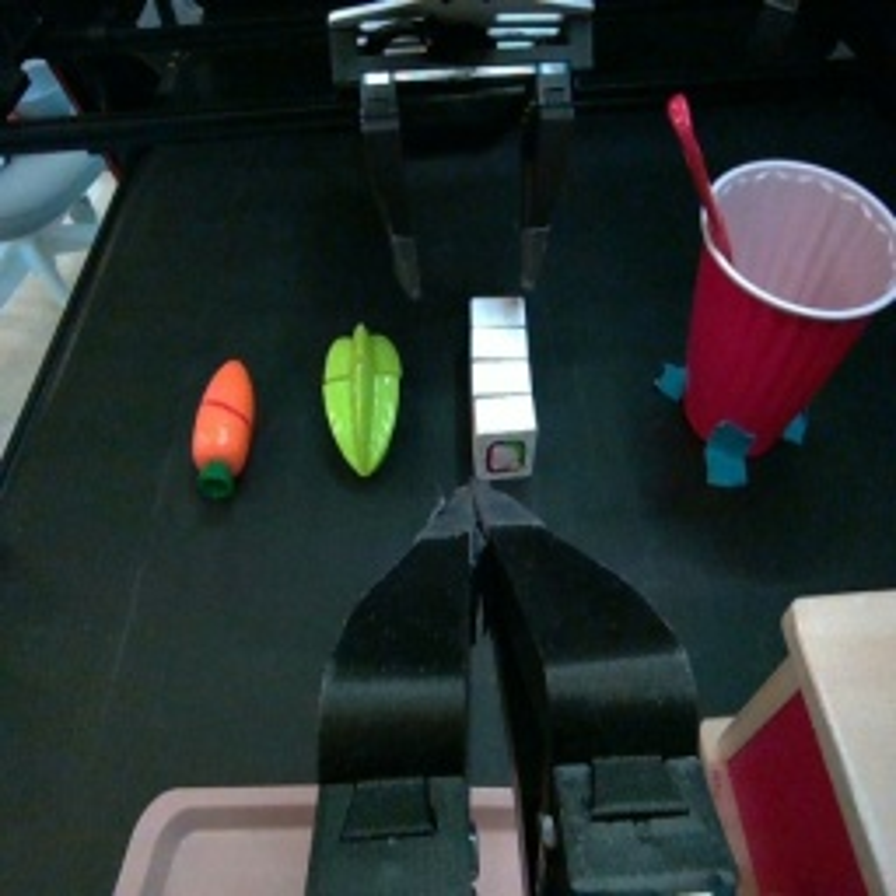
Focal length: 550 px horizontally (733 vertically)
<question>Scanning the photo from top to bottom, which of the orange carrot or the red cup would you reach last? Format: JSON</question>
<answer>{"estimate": "the orange carrot"}</answer>
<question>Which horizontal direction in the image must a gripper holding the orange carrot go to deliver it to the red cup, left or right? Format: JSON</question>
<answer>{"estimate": "right"}</answer>
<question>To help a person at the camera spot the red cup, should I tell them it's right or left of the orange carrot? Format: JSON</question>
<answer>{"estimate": "right"}</answer>
